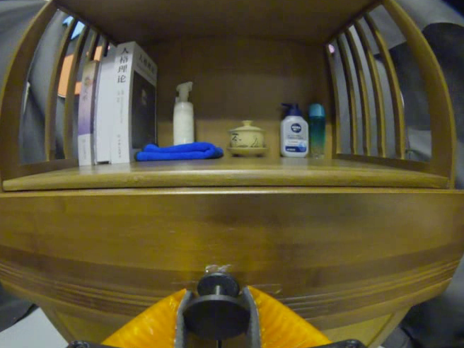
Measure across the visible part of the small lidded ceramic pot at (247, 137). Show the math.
Real span ≈ 6.9 cm
Edges: (229, 138), (264, 138)
Apparent span = 264 - 229 = 35 px
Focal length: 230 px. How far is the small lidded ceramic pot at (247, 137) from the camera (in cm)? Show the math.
Depth = focal length × real span / apparent span = 230 × 6.9 / 35 = 45.3 cm
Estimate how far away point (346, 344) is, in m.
0.06
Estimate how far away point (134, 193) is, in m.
0.13
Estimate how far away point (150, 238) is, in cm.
13.5
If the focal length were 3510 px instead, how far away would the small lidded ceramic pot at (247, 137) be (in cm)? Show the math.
Depth = focal length × real span / apparent span = 3510 × 6.9 / 35 = 692.0 cm
